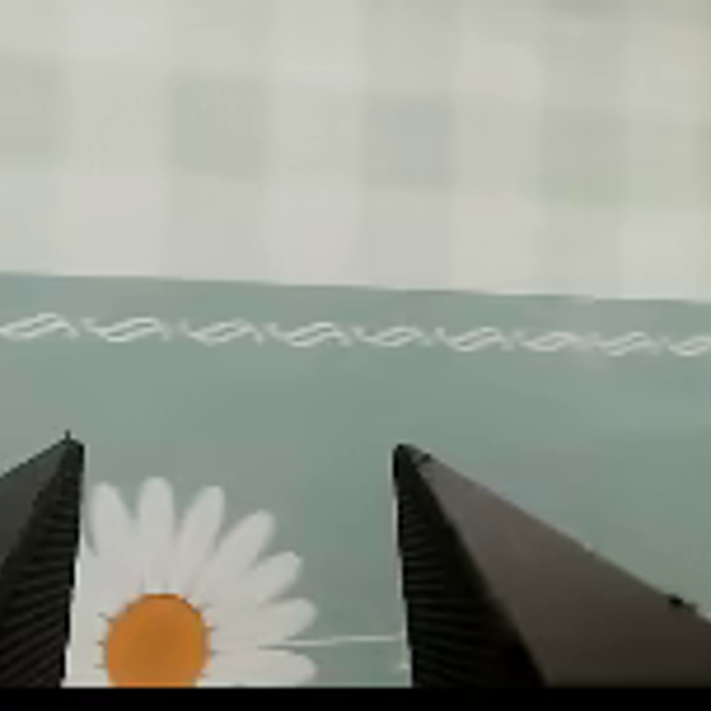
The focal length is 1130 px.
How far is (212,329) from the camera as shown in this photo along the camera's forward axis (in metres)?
0.403

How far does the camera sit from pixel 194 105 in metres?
0.403

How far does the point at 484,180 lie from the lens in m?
0.446

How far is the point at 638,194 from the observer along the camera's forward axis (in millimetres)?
473

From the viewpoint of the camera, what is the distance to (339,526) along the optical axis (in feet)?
1.372

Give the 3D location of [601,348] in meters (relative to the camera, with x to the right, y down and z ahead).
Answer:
(0.099, -0.003, 0.464)

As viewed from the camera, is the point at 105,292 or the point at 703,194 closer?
the point at 105,292

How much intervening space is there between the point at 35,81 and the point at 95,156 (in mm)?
33

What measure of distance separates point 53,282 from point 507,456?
0.611 ft

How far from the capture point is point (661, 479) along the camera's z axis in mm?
472

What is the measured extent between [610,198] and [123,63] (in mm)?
204

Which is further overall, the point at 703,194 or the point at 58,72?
the point at 703,194

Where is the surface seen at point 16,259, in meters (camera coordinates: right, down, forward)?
(-0.116, -0.033, 0.378)

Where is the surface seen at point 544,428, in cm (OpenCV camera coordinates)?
(7.4, 2.8, 45.3)

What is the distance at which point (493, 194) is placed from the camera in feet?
1.468

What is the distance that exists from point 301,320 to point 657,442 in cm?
16.0

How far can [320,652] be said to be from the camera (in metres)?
0.413

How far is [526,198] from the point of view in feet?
1.486

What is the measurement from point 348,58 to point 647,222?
5.67 inches

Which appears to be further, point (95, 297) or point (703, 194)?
point (703, 194)

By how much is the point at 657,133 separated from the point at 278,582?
9.54 inches
